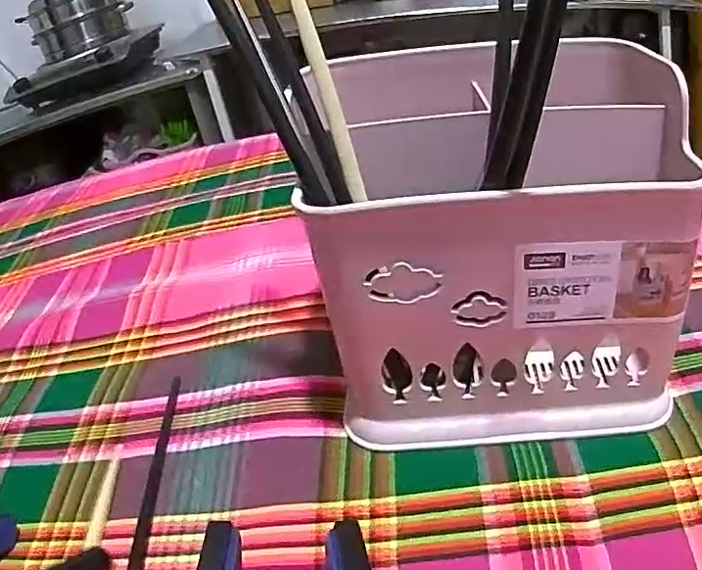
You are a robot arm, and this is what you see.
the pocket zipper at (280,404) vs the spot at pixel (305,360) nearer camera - no pocket zipper visible
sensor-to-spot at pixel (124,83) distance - 1.22 metres
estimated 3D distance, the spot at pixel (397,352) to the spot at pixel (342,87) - 0.12 metres
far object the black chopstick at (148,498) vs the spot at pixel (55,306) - the spot at pixel (55,306)
